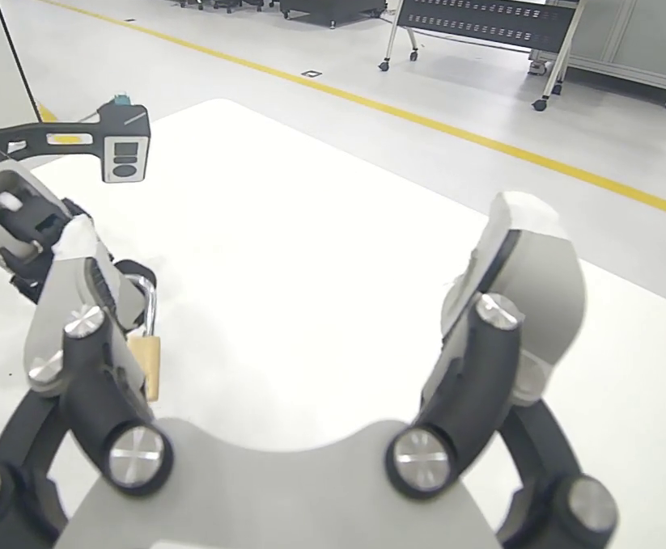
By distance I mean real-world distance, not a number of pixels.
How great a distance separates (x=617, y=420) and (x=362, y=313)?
193 millimetres

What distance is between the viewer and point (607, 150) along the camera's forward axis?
1.980m

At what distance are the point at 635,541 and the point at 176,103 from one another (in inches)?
98.48

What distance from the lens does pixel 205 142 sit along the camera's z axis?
1.798ft

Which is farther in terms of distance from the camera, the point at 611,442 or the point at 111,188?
the point at 111,188

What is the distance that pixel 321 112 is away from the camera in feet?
7.132

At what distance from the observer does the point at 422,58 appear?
9.569 feet

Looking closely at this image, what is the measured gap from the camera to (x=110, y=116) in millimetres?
250

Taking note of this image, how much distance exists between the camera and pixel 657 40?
2219 mm

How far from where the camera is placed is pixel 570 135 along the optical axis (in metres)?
2.087

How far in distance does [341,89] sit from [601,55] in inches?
65.07

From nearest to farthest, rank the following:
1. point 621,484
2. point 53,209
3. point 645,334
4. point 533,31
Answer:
1. point 53,209
2. point 621,484
3. point 645,334
4. point 533,31

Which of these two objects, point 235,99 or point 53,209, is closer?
point 53,209

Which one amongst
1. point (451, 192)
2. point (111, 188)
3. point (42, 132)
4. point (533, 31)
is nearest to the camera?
point (42, 132)

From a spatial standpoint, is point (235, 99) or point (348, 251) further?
point (235, 99)

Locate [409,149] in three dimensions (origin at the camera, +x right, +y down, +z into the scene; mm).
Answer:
(388, -615, 1903)

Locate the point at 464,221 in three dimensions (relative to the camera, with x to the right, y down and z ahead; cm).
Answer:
(14.7, -6.0, 45.7)

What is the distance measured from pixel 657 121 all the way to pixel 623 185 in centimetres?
90.1

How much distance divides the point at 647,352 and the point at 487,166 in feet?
5.379

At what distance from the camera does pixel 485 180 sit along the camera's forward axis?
174.5cm

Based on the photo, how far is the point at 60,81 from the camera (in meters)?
2.289

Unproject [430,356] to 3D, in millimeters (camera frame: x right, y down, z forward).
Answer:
(76, 63, 339)

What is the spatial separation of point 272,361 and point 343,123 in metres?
1.977
